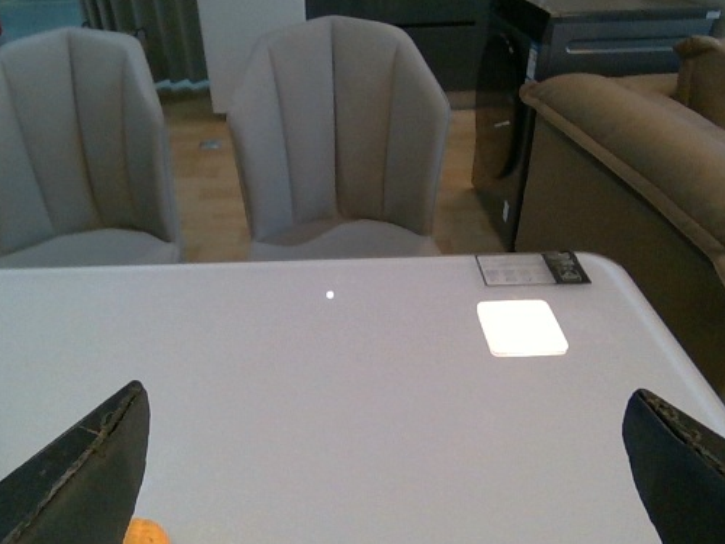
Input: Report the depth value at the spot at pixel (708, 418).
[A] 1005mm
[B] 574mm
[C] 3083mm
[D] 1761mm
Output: B
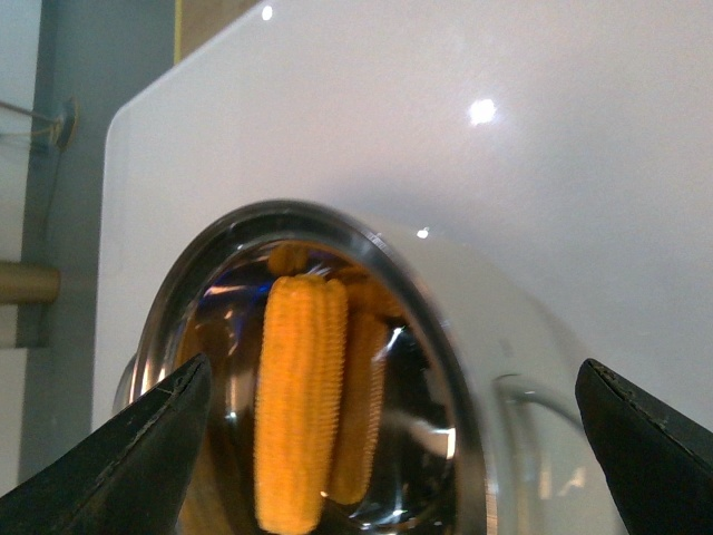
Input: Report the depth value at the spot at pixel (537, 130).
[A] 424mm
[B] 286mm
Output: B
